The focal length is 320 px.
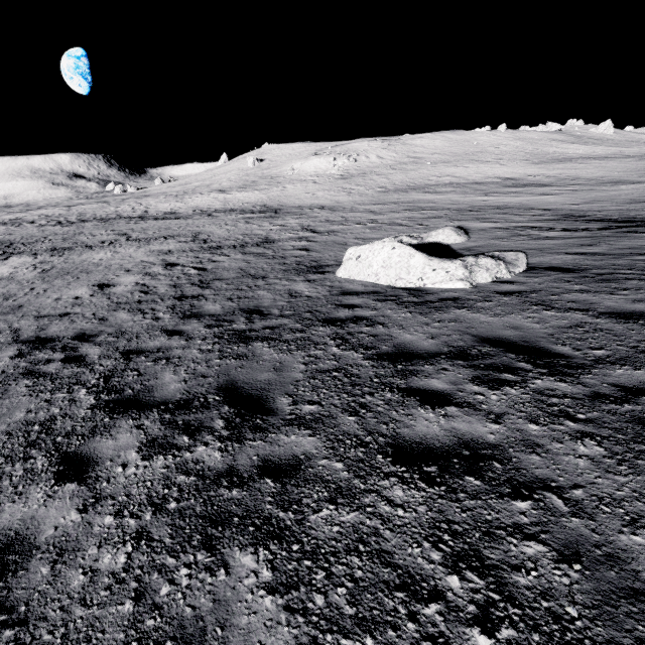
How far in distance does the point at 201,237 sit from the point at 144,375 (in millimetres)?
18024

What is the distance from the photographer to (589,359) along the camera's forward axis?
172 inches

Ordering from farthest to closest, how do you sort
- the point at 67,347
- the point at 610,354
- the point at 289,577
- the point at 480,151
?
1. the point at 480,151
2. the point at 67,347
3. the point at 610,354
4. the point at 289,577

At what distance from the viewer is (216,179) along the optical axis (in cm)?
6912

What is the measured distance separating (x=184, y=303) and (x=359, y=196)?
105 feet

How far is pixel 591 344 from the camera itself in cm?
476

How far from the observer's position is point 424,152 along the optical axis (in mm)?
55562

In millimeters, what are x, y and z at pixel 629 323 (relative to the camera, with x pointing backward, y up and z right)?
(-5270, -8, 5014)

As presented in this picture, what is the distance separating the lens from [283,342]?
618cm

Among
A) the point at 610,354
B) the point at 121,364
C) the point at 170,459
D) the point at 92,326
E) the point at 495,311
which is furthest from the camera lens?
the point at 92,326

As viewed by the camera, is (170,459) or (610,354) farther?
(610,354)

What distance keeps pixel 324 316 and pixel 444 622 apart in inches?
228

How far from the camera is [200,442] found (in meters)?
3.66

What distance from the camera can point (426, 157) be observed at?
2069 inches

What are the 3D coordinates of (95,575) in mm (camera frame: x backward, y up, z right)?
(-2371, -1864, -1671)

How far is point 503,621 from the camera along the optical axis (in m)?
1.84

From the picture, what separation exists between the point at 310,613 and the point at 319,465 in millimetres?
1227

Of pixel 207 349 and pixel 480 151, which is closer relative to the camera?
pixel 207 349

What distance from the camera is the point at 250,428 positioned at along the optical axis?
150 inches

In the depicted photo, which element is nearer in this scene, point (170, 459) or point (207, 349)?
point (170, 459)

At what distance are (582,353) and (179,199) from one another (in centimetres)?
5565

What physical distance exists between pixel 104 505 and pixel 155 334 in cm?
502

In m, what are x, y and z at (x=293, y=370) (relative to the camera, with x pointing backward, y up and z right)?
(-5.05, -0.75, -0.45)
